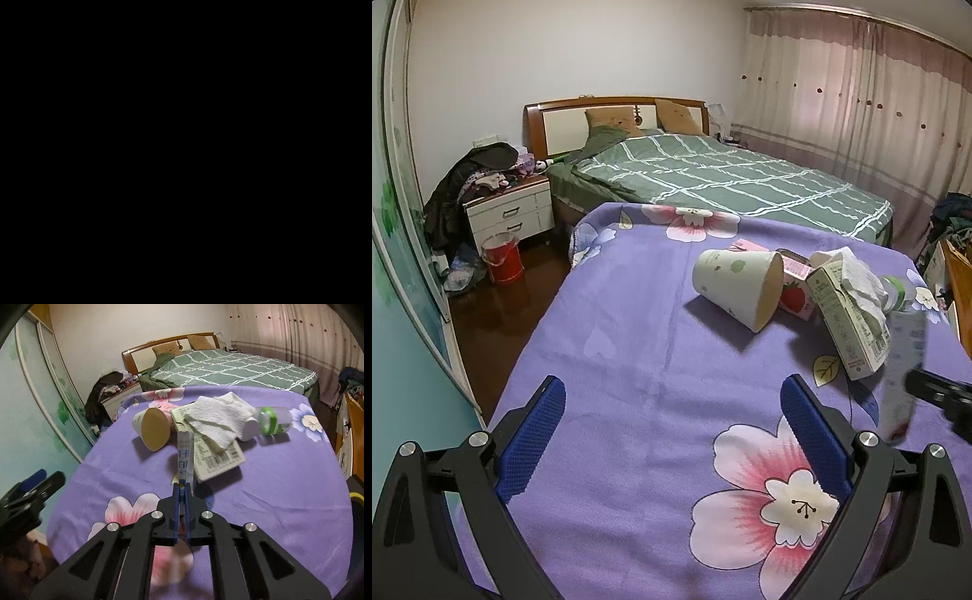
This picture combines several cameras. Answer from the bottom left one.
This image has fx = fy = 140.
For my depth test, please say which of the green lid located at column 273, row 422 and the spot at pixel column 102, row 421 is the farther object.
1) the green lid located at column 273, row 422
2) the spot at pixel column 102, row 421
2
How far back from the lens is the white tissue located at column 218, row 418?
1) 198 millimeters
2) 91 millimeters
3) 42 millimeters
1
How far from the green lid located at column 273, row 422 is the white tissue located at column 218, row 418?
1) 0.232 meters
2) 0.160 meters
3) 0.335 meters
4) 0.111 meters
4
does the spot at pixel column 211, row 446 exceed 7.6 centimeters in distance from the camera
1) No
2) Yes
2
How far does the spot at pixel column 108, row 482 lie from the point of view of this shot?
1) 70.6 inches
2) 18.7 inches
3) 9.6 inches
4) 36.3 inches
3
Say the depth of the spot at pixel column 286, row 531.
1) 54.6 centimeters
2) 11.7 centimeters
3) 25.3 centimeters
2
